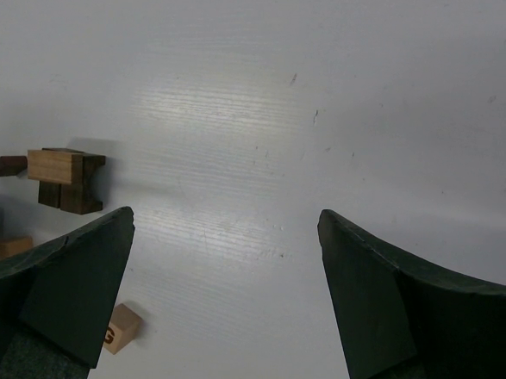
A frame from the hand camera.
side-to-side offset of the tan block @ x=60, y=167 from fingertips
A. left: 163 mm
B. right: 163 mm
-> A
The tan block @ x=60, y=167: still ahead of the fingertips after they advance 200 mm in the direction they face?
A. Yes
B. No
-> B
Is the brown block @ x=123, y=326 located on the left relative to the gripper in this image?
A. No
B. Yes
-> B
What's the along-axis gap between the gripper tips and the brown block @ x=123, y=326? A rough figure will do.
-> 15 mm
